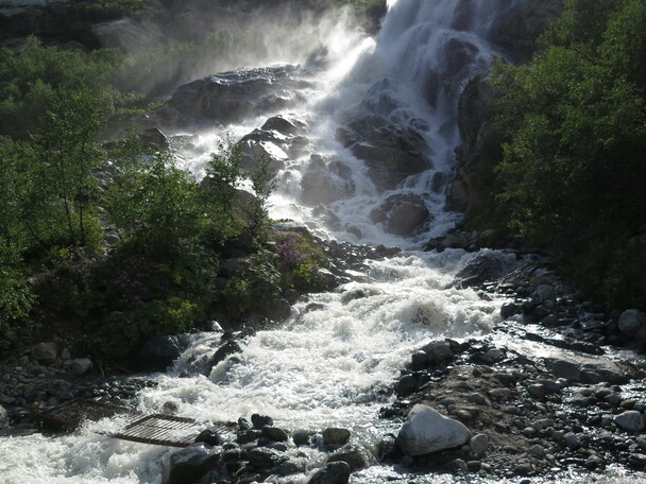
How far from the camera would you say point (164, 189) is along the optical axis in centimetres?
1843

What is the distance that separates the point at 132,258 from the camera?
18.0 m

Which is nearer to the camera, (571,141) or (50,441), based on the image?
(50,441)

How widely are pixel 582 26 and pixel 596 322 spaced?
16.0m

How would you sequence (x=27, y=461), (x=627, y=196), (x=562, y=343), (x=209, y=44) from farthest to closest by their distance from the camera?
(x=209, y=44) > (x=627, y=196) > (x=562, y=343) > (x=27, y=461)

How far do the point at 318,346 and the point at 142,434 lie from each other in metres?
6.26

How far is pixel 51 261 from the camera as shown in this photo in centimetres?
1715

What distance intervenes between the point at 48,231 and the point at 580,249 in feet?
56.1

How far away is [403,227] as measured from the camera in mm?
29789

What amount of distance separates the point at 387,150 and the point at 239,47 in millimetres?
29310

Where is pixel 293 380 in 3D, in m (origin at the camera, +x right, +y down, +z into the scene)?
(-0.69, 3.27, 13.70)

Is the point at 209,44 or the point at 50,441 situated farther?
the point at 209,44

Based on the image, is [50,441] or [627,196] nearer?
[50,441]

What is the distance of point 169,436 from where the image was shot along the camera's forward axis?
35.2 feet

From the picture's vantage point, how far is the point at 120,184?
62.2ft

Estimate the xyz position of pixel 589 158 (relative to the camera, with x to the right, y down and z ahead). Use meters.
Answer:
(8.17, -2.56, 17.52)

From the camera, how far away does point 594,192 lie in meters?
18.2

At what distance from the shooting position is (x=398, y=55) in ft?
154

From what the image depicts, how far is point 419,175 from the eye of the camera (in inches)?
1384

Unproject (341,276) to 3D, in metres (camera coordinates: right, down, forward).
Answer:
(0.72, 1.32, 22.18)

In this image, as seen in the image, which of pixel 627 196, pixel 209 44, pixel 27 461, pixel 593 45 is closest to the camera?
pixel 27 461

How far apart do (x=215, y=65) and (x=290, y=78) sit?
10.9 meters

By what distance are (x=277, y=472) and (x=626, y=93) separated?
15410mm
